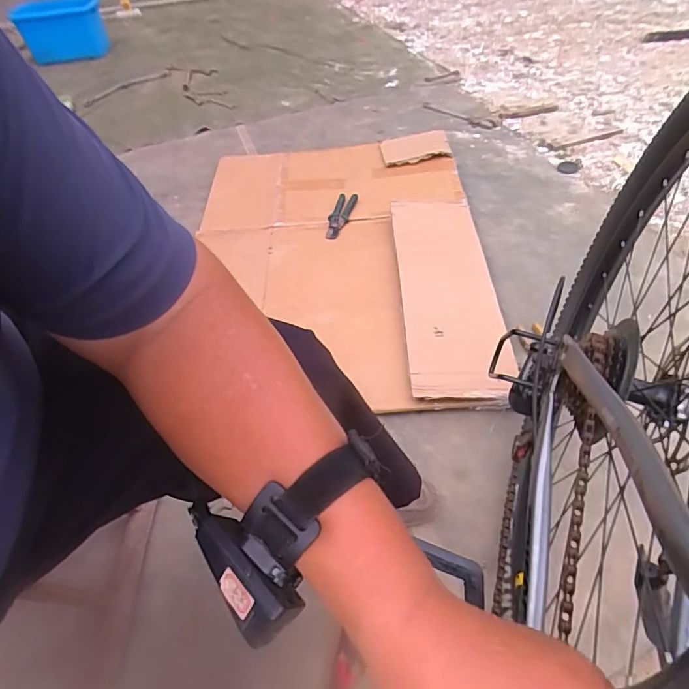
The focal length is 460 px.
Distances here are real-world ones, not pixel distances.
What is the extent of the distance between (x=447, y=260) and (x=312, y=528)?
0.878m

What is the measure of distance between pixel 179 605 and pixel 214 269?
589 mm

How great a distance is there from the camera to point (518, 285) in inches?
39.14

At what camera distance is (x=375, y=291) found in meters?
0.994

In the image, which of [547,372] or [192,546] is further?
[192,546]

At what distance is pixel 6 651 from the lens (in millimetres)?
603

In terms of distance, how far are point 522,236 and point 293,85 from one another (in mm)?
1269

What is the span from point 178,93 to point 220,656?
6.690 ft

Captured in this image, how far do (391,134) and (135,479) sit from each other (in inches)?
57.50

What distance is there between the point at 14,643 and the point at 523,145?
157.3cm

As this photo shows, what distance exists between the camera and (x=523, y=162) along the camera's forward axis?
51.49 inches

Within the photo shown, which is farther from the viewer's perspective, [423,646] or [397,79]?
[397,79]

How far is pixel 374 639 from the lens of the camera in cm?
20.6

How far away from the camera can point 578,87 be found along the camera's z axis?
1.615 m

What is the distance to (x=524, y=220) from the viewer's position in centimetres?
115.6

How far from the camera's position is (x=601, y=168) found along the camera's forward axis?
50.42 inches

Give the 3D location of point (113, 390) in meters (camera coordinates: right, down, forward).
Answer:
(-0.173, 0.034, 0.347)

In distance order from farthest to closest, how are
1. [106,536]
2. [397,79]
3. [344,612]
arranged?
[397,79] > [106,536] > [344,612]

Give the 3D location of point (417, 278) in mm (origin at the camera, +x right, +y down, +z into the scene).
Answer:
(155, -141, 991)

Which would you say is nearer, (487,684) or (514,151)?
(487,684)

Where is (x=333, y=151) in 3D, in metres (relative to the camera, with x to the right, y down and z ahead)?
(-0.033, -0.589, 1.415)

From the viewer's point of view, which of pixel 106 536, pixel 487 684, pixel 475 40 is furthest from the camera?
pixel 475 40

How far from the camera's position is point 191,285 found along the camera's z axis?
0.257 metres
